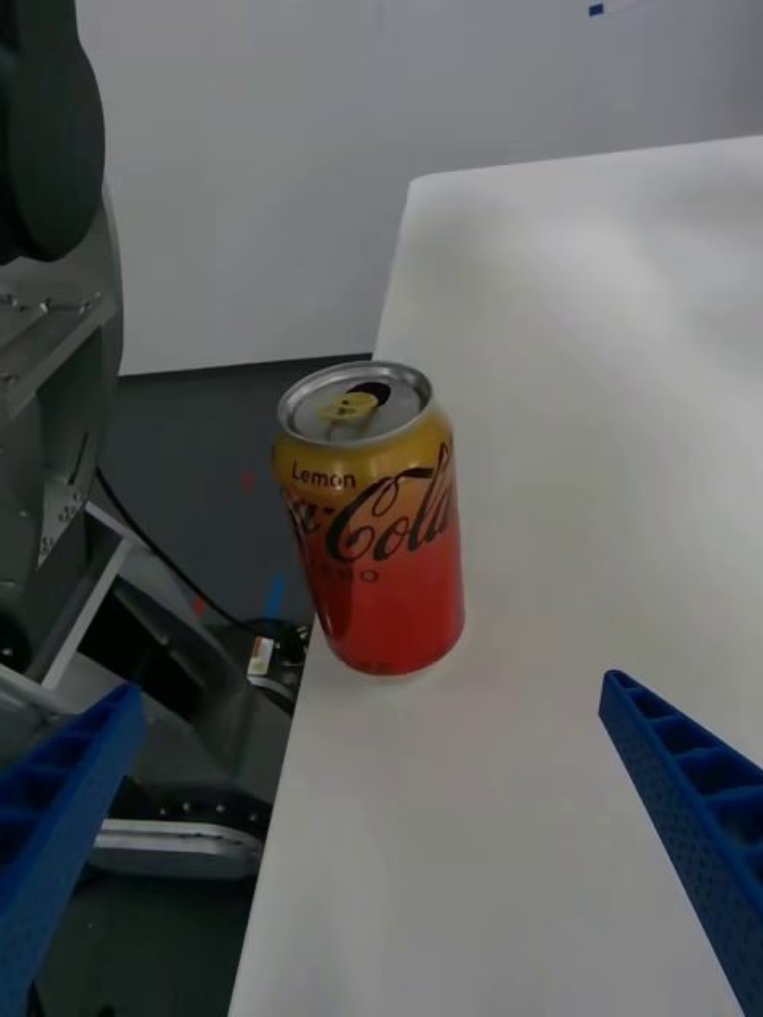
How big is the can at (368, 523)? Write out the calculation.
True span ≈ 13.3 cm
Edge pixels: (357, 362), (379, 676)
Span in pixels = √((379 - 357)² + (676 - 362)²) = 315 px
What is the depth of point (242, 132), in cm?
162.5
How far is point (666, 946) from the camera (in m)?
0.19
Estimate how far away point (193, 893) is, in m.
0.86
